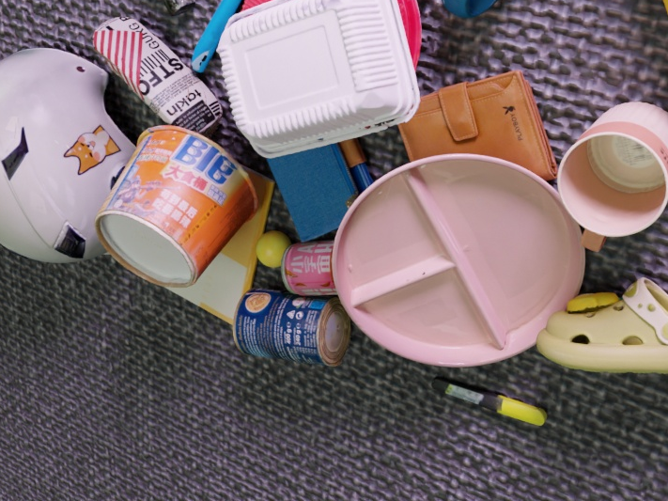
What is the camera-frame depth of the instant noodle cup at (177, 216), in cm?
90.2
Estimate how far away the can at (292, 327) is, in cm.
94.3
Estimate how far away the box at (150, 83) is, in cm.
94.2
